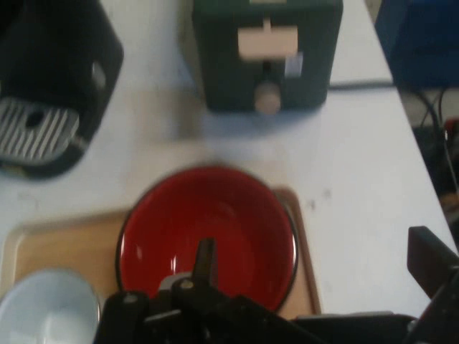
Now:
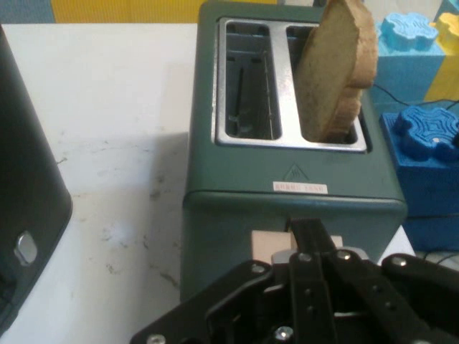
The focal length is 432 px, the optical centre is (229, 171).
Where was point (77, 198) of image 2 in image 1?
[126, 45]
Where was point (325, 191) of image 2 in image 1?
[285, 2]
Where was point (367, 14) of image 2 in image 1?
out of view
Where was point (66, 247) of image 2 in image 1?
[124, 79]
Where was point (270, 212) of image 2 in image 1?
[249, 19]
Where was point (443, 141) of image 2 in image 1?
out of view
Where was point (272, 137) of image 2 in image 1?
out of view
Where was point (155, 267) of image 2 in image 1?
[189, 88]
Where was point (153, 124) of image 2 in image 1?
out of view
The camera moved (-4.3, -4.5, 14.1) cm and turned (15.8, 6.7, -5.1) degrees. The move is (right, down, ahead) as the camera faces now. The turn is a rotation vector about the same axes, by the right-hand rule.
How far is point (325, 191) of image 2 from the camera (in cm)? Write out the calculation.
Same point in image 1: (285, 2)
Lens distortion: small
Corrected for the turn = (285, 2) rotated by (-15.8, -6.7, 5.1) degrees = (241, 133)
Shift in x = 241 − 325 = -84 px
Pixels from centre = 241 − 229 = 12 px
Depth = (focal length × move right − pixels from centre × move ahead) ÷ shift = (432 × (-4.3) − 12 × 14.1) ÷ (-84) = (-1857.6 − 169.2) ÷ (-84) = -2026.8 ÷ (-84) = 24.1 cm
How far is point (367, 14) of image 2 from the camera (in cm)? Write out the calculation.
Same point in image 1: out of view, so can't triangulate
Estimated depth ≈ 27.3 cm
